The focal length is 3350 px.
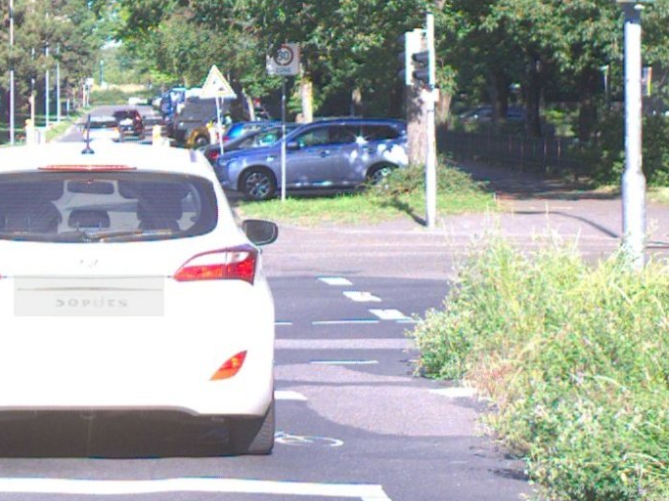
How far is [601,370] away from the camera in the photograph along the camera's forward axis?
16.8m

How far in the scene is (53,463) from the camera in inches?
620

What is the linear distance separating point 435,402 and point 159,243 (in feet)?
14.6

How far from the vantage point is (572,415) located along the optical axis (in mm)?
14466

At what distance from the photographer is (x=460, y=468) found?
52.0 ft

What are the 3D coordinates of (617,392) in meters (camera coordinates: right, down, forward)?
(1.22, 0.61, 14.57)

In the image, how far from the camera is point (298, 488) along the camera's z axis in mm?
14805

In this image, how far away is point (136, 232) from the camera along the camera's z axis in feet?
49.3

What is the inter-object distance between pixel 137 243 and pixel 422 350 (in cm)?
890

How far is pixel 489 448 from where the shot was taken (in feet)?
55.1

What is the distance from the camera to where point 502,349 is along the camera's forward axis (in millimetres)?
20554

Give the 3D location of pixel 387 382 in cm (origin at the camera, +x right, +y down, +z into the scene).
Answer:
(33, 81, 2077)

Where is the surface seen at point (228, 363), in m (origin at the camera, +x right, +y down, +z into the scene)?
(-0.47, 0.50, 14.95)

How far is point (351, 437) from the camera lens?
56.8ft

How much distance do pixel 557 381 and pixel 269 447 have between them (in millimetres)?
2090

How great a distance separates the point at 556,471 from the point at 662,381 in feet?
4.51
